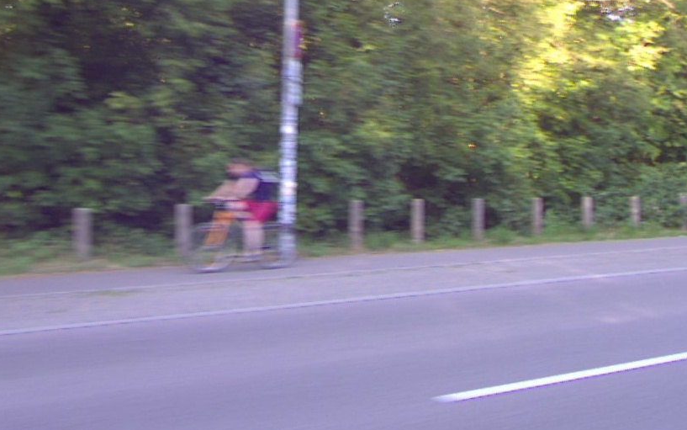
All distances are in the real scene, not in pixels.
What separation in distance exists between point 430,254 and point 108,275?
16.6ft

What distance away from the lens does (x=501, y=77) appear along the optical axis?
18984 millimetres

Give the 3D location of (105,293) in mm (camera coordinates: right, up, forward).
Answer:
(-2508, -800, 8568)

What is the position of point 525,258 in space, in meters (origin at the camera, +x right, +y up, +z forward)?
(2.55, -0.58, 12.47)

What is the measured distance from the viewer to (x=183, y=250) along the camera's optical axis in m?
12.5

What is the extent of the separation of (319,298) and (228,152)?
20.3ft

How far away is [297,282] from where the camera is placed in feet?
31.5

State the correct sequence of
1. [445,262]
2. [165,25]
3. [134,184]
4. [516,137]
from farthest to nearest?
[516,137], [165,25], [134,184], [445,262]

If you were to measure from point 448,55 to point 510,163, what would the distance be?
2.97 metres

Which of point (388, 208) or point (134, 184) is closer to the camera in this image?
point (134, 184)

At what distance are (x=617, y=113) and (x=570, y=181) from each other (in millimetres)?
2041

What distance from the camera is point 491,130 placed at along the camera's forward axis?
1656 cm

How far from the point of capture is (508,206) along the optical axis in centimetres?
1785

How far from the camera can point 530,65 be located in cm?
1707

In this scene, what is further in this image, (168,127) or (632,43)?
(632,43)

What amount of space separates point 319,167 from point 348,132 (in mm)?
900

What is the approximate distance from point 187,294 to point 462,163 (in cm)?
937

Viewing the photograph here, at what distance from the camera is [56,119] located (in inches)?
463

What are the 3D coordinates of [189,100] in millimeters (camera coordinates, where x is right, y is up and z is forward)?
(-2893, 2056, 15269)

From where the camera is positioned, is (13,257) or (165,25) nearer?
(13,257)

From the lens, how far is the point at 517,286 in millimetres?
9636

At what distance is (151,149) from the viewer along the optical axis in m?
13.5

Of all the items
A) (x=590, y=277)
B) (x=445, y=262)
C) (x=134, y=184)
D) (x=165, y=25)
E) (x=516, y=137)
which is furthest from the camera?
(x=516, y=137)
